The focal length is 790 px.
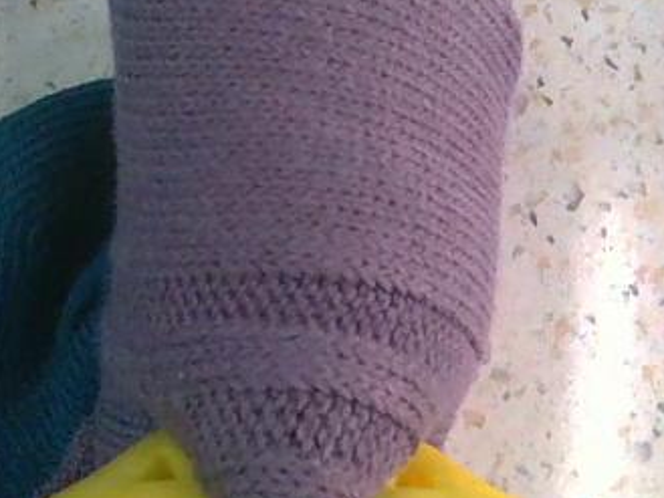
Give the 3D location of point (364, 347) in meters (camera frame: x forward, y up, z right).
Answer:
(0.073, -0.009, 0.003)

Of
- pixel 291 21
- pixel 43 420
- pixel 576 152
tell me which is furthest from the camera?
pixel 576 152

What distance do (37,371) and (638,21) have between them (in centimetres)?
12.5

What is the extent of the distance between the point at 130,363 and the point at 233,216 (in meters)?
0.019

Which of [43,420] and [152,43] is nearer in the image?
[152,43]

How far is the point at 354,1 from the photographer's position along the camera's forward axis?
0.251 ft

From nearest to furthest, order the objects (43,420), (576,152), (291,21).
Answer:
(291,21)
(43,420)
(576,152)

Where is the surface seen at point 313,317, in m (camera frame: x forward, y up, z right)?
(0.072, -0.006, -0.002)

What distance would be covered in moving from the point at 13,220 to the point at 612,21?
0.114 m

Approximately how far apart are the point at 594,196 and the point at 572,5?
0.039 meters

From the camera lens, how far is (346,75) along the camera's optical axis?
0.076 meters

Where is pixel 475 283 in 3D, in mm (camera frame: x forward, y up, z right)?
(84, -3, 15)

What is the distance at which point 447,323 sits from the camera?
0.263 feet

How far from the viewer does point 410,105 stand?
0.259ft

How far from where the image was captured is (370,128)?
77 mm

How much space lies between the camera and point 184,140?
0.253 ft

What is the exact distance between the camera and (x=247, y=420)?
70 mm

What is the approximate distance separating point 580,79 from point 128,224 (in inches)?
3.84

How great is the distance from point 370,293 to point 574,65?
0.303 ft

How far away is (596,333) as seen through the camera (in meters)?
0.134

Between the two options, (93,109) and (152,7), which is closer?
(152,7)

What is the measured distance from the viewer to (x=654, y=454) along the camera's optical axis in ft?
0.423

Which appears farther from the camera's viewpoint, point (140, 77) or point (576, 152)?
point (576, 152)
